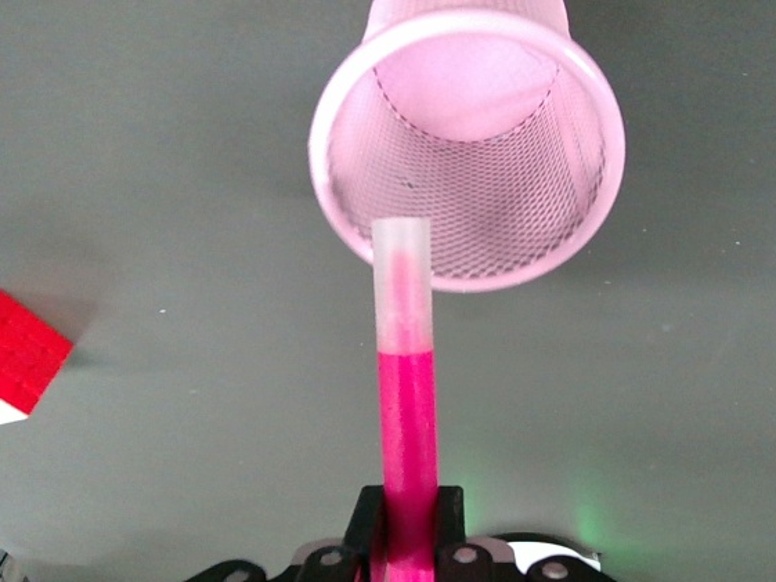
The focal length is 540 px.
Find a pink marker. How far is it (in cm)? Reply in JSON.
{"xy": [401, 241], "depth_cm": 13.5}
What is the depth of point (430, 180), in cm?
21.9
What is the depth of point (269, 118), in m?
0.244
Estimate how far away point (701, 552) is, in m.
0.621
